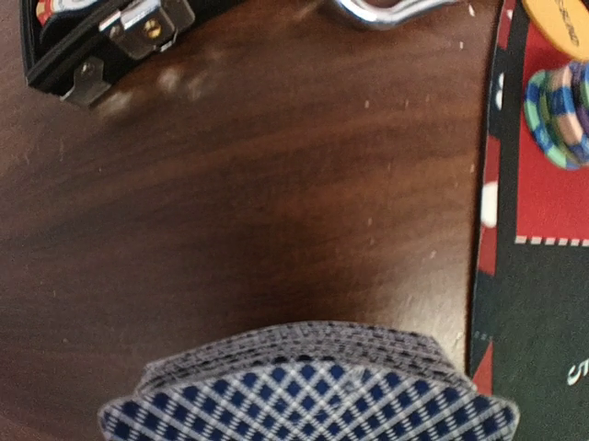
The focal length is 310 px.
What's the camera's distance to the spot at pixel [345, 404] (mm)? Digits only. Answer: 55
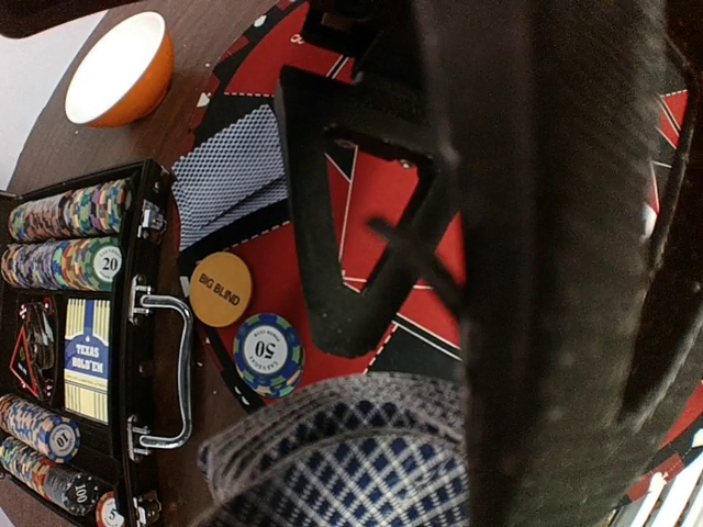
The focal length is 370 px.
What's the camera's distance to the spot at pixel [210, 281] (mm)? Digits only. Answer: 226
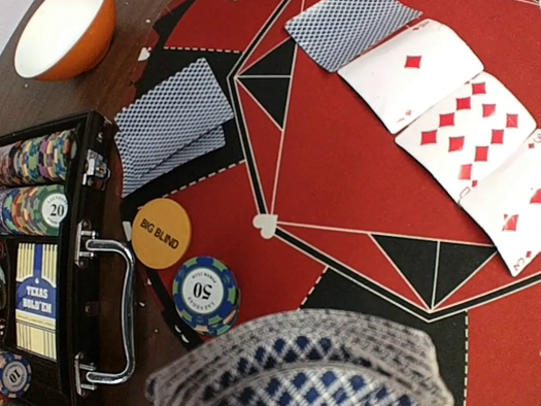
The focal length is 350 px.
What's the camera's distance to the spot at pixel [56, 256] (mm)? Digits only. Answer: 230
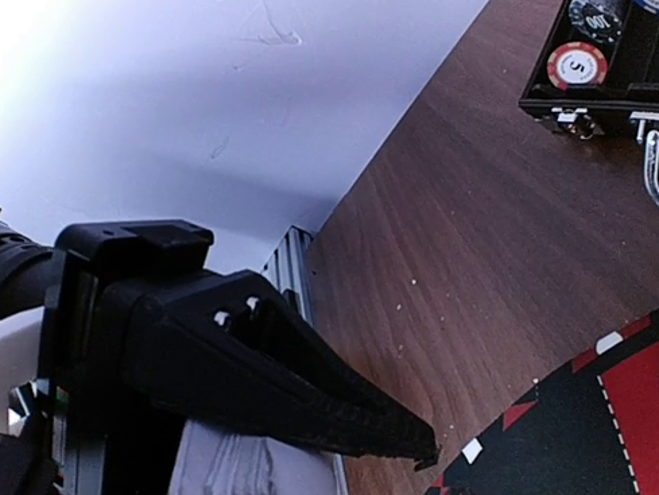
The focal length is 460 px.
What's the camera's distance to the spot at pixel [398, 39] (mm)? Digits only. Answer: 491
